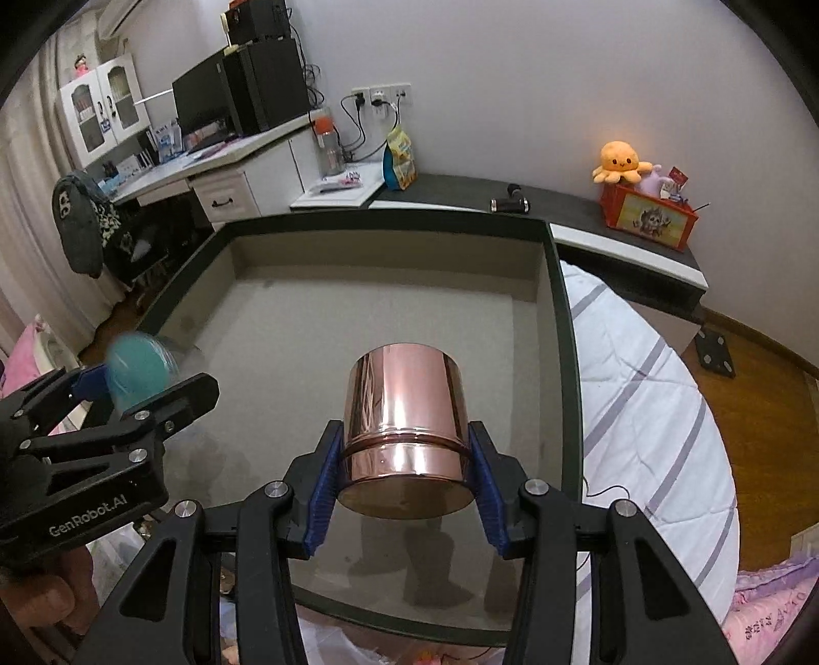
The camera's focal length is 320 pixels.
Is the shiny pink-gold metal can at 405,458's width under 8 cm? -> Yes.
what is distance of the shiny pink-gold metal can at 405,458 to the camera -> The shiny pink-gold metal can at 405,458 sits about 3.4 in away.
